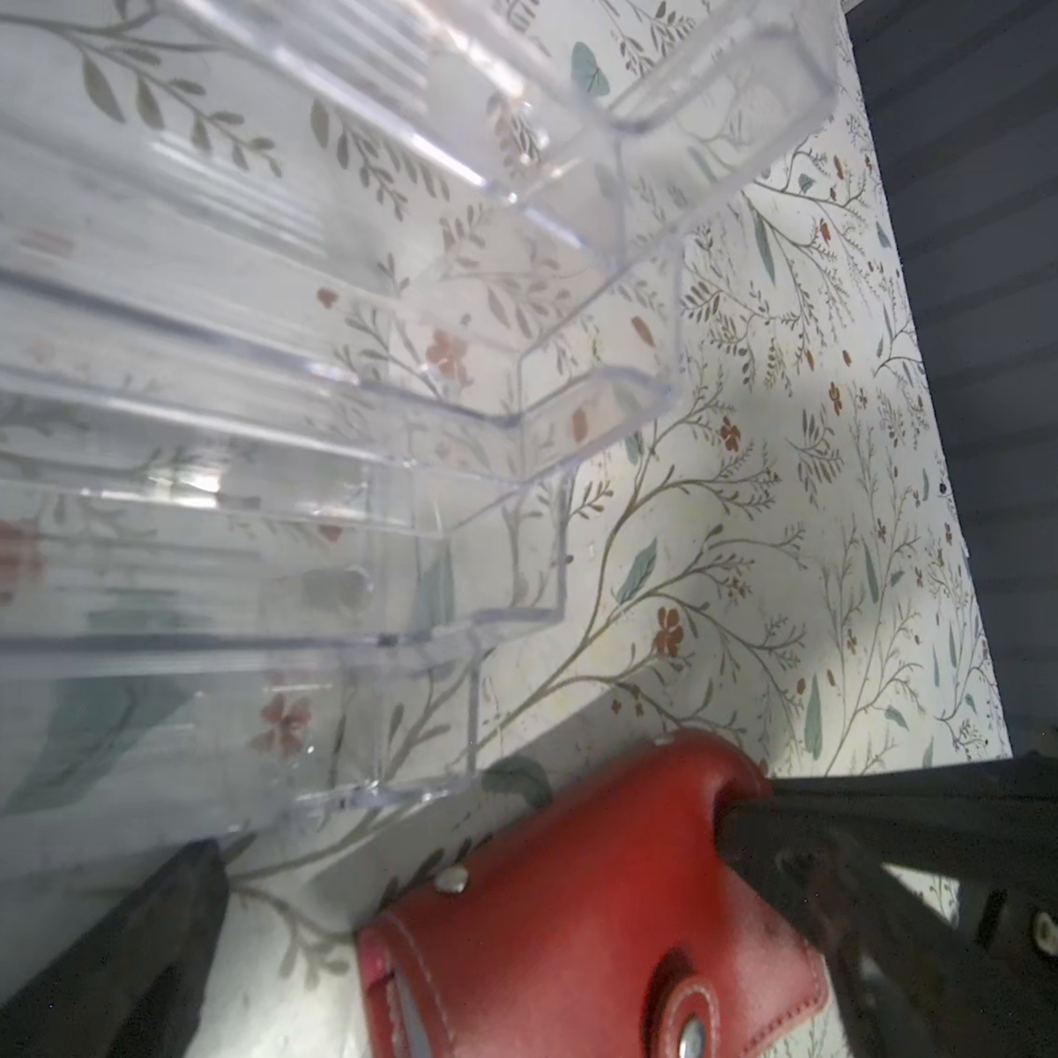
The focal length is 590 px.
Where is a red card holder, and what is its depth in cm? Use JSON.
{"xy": [604, 938], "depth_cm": 11.4}
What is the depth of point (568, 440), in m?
0.17
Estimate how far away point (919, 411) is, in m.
0.43
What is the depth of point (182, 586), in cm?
10.2
